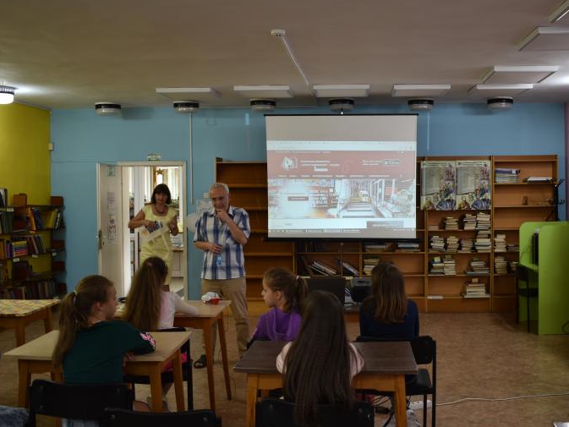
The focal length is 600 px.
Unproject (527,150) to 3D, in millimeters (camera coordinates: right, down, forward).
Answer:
(3331, -871, 8018)

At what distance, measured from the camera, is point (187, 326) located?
435cm

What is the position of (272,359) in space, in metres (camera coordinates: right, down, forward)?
(-0.06, 0.72, 2.96)

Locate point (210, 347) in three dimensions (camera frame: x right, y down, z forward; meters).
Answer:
(-0.51, 0.95, 4.26)

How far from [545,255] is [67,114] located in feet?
21.8

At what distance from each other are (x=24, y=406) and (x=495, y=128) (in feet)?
22.2

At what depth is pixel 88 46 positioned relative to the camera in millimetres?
5035

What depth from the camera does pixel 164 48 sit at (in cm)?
511

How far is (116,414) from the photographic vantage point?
229cm

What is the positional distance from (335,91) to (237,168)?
194cm

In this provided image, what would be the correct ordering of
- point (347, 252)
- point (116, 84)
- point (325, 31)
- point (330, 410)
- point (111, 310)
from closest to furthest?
point (330, 410) → point (111, 310) → point (325, 31) → point (116, 84) → point (347, 252)

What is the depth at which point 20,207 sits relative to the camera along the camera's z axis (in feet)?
25.7

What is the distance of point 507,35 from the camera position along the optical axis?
4.62 m

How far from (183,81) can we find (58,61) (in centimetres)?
139

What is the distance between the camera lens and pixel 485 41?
4.80 metres

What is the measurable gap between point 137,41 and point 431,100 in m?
4.19

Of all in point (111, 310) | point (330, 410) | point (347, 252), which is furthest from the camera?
point (347, 252)

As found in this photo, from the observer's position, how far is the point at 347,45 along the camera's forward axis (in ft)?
16.3

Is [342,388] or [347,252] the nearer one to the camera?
[342,388]

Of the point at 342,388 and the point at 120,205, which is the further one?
the point at 120,205

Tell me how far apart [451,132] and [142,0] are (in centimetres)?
535

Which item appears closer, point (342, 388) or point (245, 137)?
point (342, 388)

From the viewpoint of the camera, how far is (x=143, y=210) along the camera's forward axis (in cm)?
697
